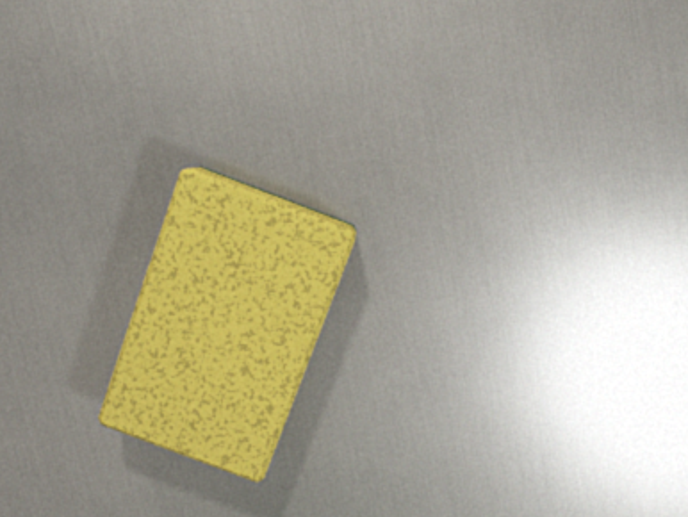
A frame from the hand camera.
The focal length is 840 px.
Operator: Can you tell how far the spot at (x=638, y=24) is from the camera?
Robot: approx. 348 millimeters
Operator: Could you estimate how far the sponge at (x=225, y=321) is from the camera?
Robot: approx. 340 millimeters
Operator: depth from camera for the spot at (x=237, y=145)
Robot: approx. 359 millimeters
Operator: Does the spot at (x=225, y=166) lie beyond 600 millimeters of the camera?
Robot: no
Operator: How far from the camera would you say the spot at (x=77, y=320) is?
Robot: approx. 372 millimeters
